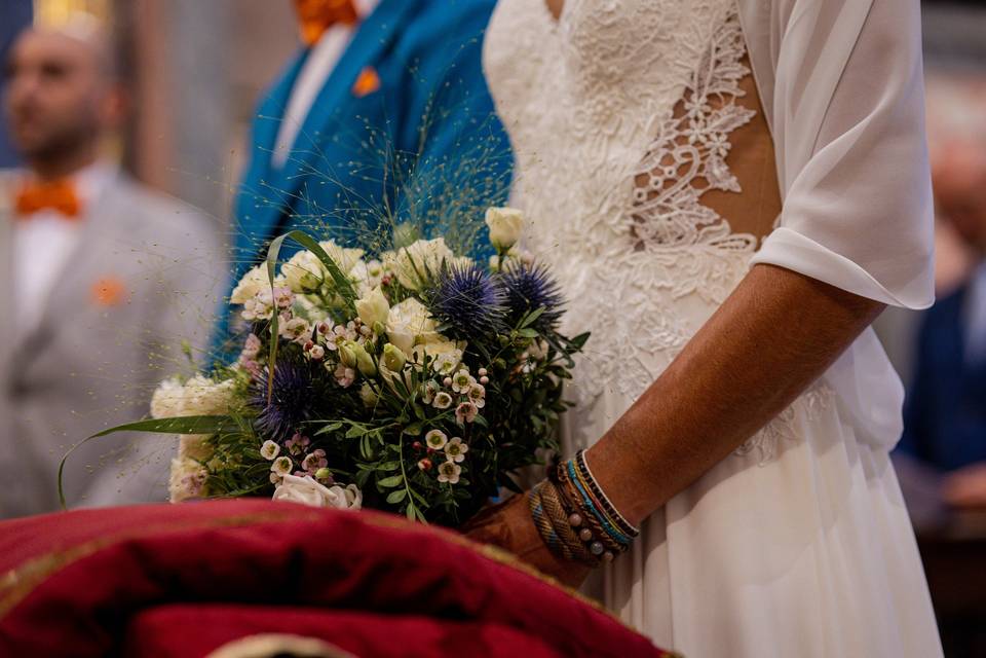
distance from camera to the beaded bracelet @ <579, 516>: 44.4 in
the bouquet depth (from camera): 43.2 in
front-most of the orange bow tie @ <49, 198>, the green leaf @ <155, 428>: The green leaf
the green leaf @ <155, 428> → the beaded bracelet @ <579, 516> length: 11.0 in
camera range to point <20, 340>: 104.9 in
